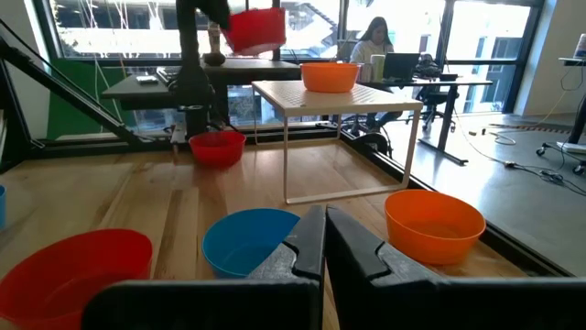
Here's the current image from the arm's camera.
Question: Could you tell me the side and height adjustment to line the gripper up with the blue bowl near column 244, row 236?
Answer: Left: 78 millimetres / down: 154 millimetres

Question: By how much should the gripper move forward to bring its tips level with the white perforated board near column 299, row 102?
Answer: 370 millimetres

Question: From the wrist camera, does the white perforated board show up left or right of the gripper?
Answer: Left

Question: pointing at the small red round plastic bowl near column 49, row 287: required horizontal and vertical move
Answer: Left: 258 millimetres / down: 160 millimetres

Question: Say the depth of the small red round plastic bowl near column 49, row 287.
Answer: 298 millimetres

Question: In the direction the fingers point, how far is the blue bowl near column 244, row 236 ahead of the jaws?
Answer: 224 millimetres

